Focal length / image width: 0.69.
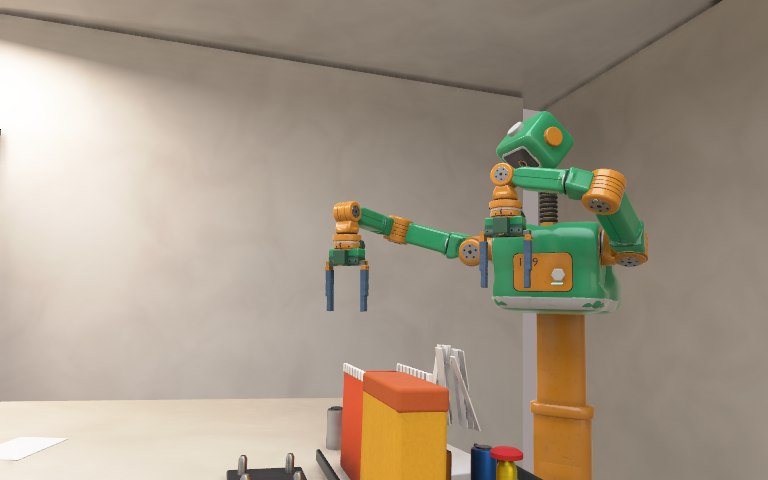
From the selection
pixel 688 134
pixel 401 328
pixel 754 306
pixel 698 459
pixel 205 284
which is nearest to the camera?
pixel 754 306

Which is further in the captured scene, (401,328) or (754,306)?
(401,328)

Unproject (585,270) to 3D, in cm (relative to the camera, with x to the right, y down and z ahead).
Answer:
(45.0, 6.8, 120.2)

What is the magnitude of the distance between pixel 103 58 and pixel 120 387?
185.0 centimetres

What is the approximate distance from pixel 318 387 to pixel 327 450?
80.51 inches

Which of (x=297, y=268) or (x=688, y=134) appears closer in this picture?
(x=688, y=134)

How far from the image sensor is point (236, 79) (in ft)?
10.750

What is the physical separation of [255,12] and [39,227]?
64.32 inches

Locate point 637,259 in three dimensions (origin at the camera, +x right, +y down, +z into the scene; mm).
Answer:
(556, 43, 1180)

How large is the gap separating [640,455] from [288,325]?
6.807 ft

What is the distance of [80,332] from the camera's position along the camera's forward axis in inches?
113.38

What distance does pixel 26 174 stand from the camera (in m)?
2.895

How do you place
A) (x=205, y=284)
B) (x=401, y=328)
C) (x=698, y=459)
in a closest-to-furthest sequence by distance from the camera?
1. (x=698, y=459)
2. (x=205, y=284)
3. (x=401, y=328)

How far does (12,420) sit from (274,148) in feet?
7.134

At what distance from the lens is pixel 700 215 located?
8.636 feet

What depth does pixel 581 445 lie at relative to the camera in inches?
52.22

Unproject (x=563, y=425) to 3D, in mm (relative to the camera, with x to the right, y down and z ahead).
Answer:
(450, 465, 1347)

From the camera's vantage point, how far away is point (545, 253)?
1245 millimetres

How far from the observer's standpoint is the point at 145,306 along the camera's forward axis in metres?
2.985

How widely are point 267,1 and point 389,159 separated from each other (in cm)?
119.5

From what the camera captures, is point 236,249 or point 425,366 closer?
point 236,249

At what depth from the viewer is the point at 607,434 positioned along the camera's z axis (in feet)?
10.327

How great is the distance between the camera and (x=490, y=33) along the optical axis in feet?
9.894
